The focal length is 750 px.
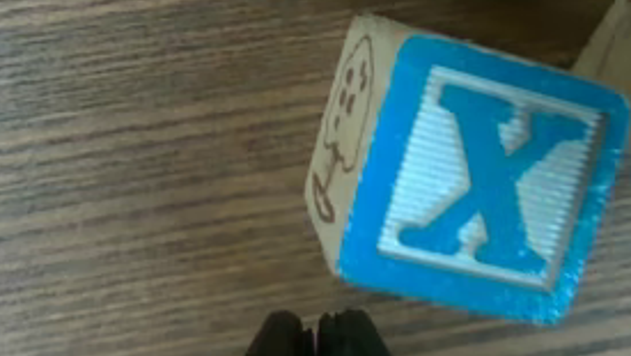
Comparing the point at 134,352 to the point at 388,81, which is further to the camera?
the point at 134,352

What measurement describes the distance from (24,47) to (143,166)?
2.4 cm

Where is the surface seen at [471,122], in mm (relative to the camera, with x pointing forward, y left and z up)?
(81, -17, 6)

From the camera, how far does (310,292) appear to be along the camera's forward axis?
4.72 inches

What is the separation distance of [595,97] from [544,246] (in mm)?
18

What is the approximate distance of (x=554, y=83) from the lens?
0.081 metres

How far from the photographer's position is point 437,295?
0.086m

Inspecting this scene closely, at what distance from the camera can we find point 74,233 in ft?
0.369

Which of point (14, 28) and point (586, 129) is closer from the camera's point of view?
point (586, 129)

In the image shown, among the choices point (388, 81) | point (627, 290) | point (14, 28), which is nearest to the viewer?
point (388, 81)

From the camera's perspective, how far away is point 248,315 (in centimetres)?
12.0

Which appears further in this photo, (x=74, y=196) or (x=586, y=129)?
(x=74, y=196)

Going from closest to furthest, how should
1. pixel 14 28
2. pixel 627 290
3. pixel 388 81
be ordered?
pixel 388 81 < pixel 14 28 < pixel 627 290

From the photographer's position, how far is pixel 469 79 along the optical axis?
8.0 centimetres

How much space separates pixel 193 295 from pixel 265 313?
1.1 cm

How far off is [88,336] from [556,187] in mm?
74

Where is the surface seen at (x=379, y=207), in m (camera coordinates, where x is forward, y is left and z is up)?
(0.083, -0.007, -0.003)

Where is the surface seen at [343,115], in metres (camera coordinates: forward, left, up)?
(0.097, -0.004, 0.008)

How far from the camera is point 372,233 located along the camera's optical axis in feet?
0.275

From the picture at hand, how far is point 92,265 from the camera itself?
0.114 meters

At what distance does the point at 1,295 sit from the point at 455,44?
0.255 ft

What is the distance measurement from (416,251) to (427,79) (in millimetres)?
19

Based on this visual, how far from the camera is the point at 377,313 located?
122mm
